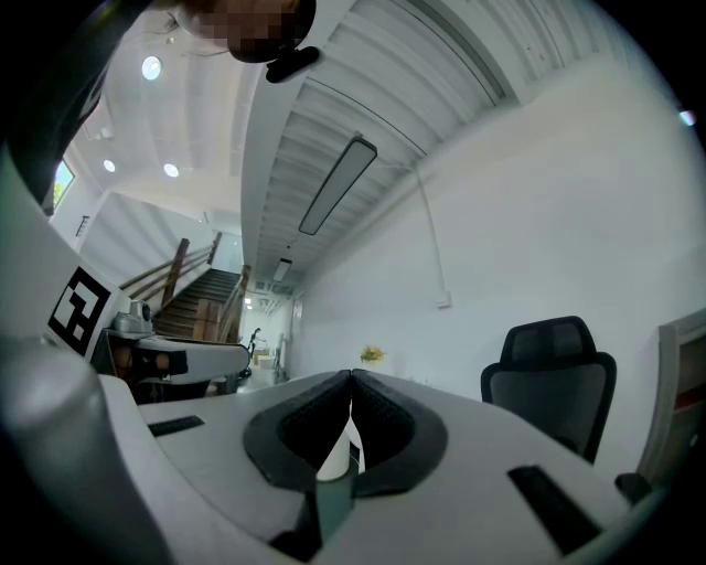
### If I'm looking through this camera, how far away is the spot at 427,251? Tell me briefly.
3.5 feet, roughly.

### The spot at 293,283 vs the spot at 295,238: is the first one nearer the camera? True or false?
False.

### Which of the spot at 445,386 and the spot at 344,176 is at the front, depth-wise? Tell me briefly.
Should be the spot at 445,386.

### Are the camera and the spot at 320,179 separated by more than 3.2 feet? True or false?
True.

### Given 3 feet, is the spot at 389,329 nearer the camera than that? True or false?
False.

